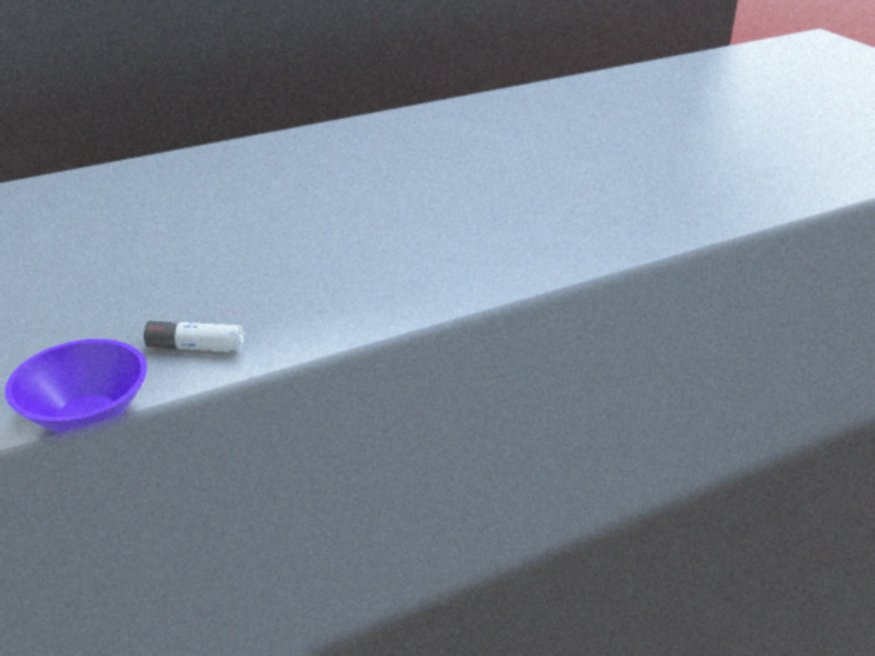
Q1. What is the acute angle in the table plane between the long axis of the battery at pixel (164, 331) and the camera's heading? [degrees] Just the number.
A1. 84

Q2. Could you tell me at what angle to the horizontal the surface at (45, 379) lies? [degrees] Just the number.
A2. 55

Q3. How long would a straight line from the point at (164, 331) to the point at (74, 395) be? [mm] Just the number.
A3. 73

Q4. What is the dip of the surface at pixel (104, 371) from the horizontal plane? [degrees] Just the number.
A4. 53

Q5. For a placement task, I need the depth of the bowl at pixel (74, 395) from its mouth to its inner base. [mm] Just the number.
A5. 28

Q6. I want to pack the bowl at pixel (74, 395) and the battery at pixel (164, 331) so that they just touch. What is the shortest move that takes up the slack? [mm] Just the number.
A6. 36

